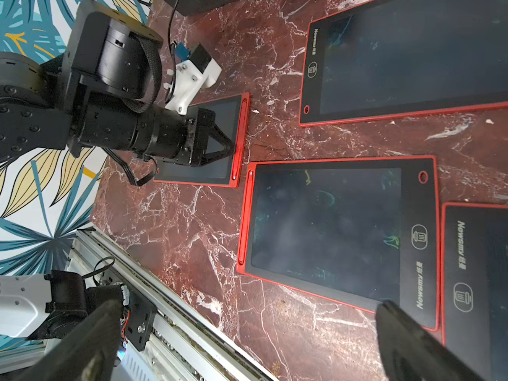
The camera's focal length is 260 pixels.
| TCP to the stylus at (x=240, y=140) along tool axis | 12.3 inches |
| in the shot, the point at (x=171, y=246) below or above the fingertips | above |
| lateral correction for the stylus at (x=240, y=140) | left |
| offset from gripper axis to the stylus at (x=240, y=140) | left 0.5 inches / down 2.2 inches |
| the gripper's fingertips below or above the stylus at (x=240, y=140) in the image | below |
